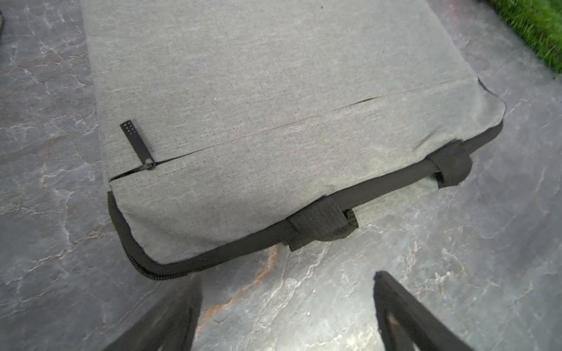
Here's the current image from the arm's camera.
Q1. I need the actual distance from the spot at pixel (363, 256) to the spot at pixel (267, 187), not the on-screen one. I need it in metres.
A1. It's about 0.114 m.

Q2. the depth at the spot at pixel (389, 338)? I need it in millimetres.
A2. That's 82 mm.

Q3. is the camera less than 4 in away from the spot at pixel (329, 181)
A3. Nope.

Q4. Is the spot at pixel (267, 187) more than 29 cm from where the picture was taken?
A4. Nope.

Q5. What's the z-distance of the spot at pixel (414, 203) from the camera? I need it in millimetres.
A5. It's about 210 mm away.

